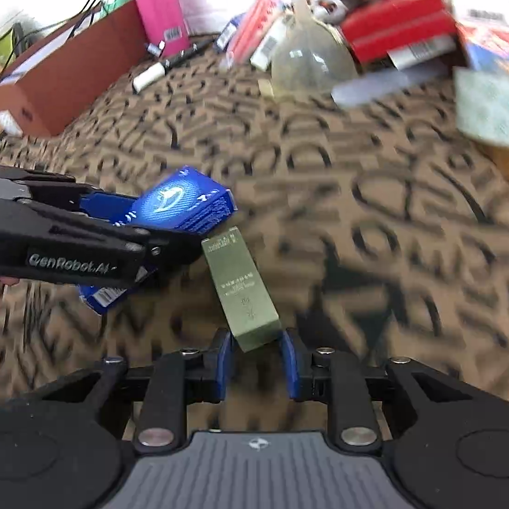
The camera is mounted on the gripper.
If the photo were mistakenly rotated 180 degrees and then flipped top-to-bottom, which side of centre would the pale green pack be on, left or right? Left
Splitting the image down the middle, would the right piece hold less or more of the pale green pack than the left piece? More
